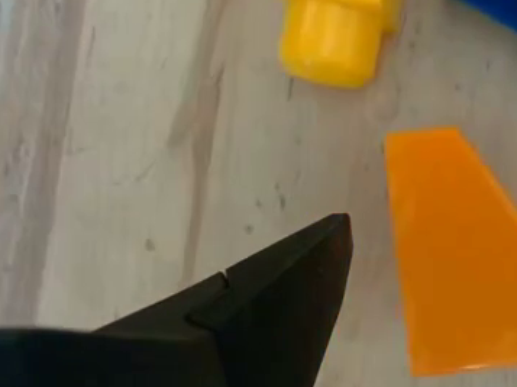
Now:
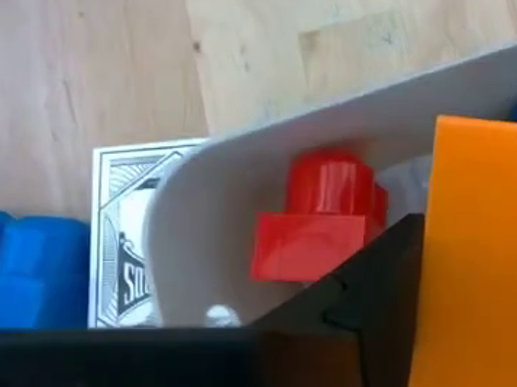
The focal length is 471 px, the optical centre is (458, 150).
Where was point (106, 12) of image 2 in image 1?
out of view
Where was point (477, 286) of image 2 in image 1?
out of view
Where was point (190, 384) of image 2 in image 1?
on the gripper
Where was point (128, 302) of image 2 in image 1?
out of view
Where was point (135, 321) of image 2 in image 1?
out of view
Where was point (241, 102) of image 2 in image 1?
out of view
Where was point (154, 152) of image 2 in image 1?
out of view
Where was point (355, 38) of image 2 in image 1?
out of view
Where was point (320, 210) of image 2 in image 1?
out of view
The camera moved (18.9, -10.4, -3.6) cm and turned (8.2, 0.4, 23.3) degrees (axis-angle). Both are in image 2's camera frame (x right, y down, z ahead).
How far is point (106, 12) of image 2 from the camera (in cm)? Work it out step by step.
Same point in image 1: out of view, so can't triangulate
Depth by eye ≈ 21.0 cm
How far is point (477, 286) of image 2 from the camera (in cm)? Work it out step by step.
Same point in image 1: out of view, so can't triangulate
Depth by eye ≈ 9.1 cm
